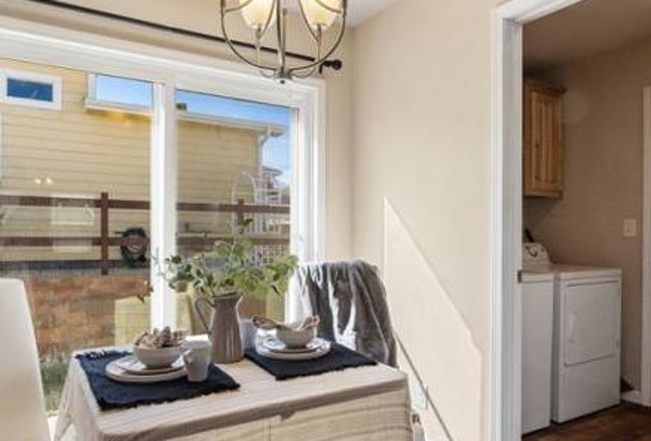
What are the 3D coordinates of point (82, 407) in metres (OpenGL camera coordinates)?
(-0.67, -0.51, -1.30)

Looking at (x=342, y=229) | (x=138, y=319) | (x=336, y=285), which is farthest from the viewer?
(x=342, y=229)

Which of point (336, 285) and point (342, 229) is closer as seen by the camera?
point (336, 285)

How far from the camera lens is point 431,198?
8.65ft

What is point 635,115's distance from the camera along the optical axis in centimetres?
355

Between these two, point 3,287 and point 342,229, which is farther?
point 342,229

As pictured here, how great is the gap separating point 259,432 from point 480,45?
201 cm

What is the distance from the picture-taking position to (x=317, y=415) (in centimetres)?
126

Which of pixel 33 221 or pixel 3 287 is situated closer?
pixel 3 287

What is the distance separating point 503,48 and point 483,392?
5.20ft

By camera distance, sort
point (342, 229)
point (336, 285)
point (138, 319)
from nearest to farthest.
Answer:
point (336, 285) → point (138, 319) → point (342, 229)

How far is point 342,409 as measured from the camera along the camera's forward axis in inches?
50.9

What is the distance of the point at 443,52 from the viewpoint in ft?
8.51

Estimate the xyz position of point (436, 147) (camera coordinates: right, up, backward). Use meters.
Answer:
(0.58, 0.38, -2.62)

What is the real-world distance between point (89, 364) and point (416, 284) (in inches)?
69.0

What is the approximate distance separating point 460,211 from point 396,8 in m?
1.30

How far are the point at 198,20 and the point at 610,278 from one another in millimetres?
3031

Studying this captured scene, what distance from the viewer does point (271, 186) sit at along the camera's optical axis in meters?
3.01

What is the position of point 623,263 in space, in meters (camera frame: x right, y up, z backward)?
(2.11, -0.31, -3.58)

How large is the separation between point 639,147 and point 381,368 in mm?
3018

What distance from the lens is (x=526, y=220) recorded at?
13.7 feet

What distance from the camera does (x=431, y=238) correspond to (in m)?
2.63

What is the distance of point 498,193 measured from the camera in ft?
7.41
